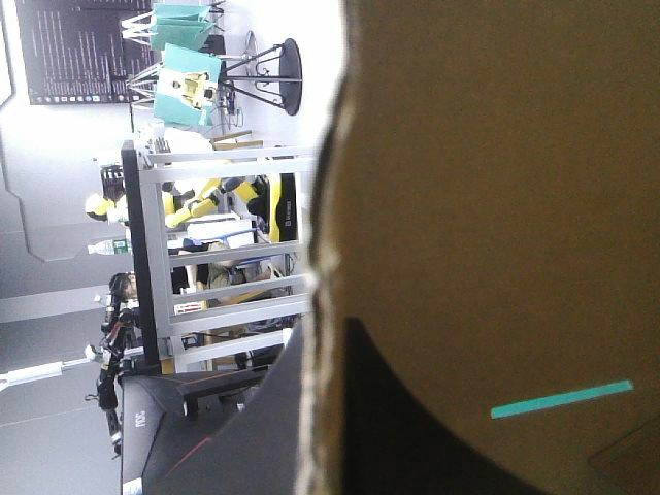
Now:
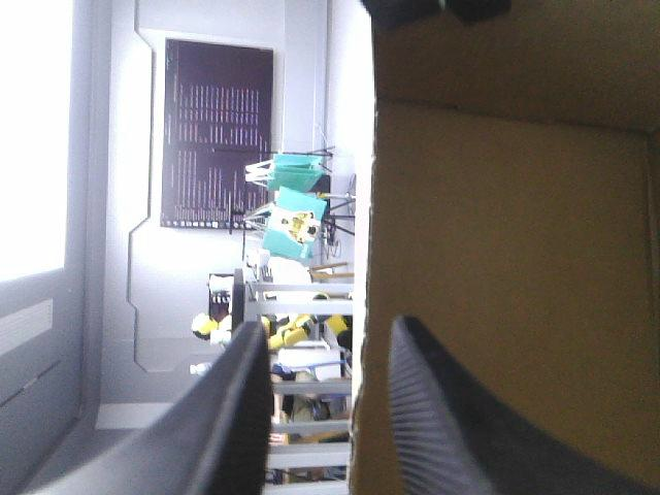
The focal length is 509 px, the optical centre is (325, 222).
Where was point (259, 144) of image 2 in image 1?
[135, 2]
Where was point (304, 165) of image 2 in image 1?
[192, 17]
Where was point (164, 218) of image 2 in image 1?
[33, 94]
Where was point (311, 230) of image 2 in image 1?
[208, 93]
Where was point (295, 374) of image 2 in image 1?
[207, 245]
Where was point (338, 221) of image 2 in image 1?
[237, 82]
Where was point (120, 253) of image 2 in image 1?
out of view
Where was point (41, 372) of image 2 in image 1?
out of view
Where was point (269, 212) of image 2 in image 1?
[157, 76]
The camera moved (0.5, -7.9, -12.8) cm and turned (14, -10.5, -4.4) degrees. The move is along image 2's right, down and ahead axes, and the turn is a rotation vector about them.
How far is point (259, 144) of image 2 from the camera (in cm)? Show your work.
Match in image 1: (135, 2)
Lens distortion: small
Corrected for the turn = (135, 2) rotated by (-14, 10.5, 4.4) degrees = (256, 136)
Shift in y = 136 - 144 = -8 px, too small to triangulate
Depth: about 516.7 cm
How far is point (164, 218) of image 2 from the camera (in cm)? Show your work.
Match in image 1: (33, 94)
Lens distortion: small
Corrected for the turn = (33, 94) rotated by (-14, 10.5, 4.4) degrees = (158, 210)
Shift in y = 210 - 218 = -8 px, too small to triangulate
Depth: about 515.0 cm
